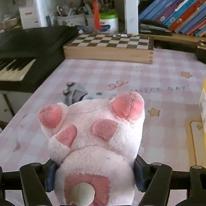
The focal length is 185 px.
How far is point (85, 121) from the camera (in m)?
0.115
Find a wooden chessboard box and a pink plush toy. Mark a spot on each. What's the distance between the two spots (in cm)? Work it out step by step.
Wooden chessboard box: pixel (110, 47), depth: about 52.7 cm
Pink plush toy: pixel (95, 138), depth: about 10.8 cm
Difference across the image: about 21.3 cm
Depth difference = 52.7 - 10.8 = 41.9 cm
Straight-line distance = sqrt(difference across the image^2 + depth difference^2) = sqrt(21.3^2 + 41.9^2) = 47.0 cm
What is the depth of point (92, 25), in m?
0.796
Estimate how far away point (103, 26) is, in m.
0.681
